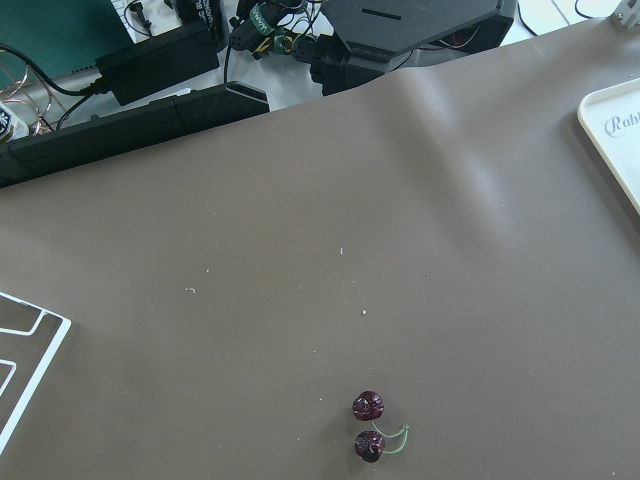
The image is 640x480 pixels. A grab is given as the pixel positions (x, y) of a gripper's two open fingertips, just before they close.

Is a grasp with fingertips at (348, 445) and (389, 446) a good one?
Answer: Yes

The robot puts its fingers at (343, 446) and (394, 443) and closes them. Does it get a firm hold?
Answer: Yes

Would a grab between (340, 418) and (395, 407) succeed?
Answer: Yes

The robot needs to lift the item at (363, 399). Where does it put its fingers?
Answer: [[347, 397], [386, 417]]

